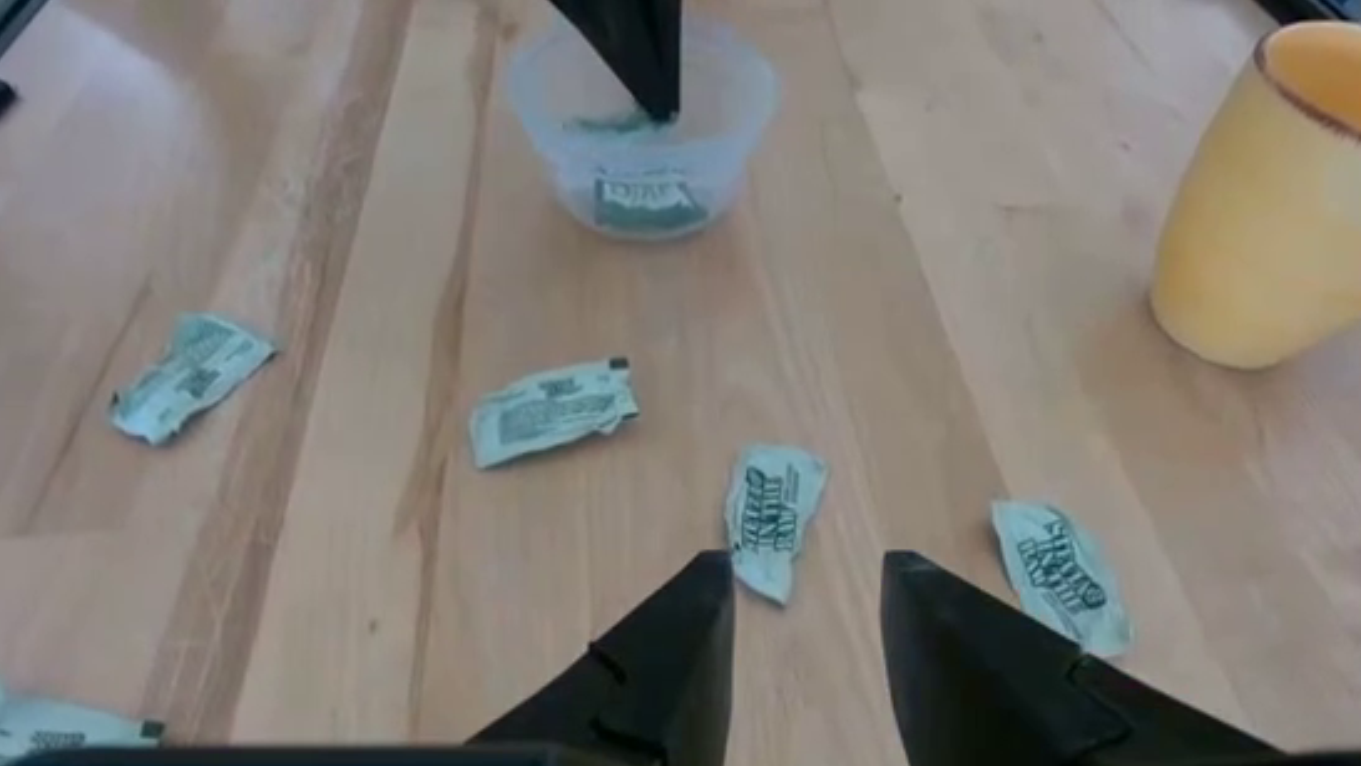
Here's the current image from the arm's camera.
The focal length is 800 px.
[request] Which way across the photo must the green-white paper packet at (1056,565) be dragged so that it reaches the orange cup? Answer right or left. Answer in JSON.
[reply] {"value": "right"}
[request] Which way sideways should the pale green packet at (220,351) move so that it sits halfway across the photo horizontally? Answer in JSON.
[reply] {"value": "right"}
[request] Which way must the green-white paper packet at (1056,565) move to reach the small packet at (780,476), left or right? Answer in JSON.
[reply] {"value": "left"}
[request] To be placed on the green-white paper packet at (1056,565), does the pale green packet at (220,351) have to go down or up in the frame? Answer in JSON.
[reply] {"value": "down"}
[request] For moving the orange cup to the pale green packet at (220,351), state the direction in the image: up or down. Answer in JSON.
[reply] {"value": "down"}
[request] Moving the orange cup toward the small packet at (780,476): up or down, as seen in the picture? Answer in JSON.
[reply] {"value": "down"}
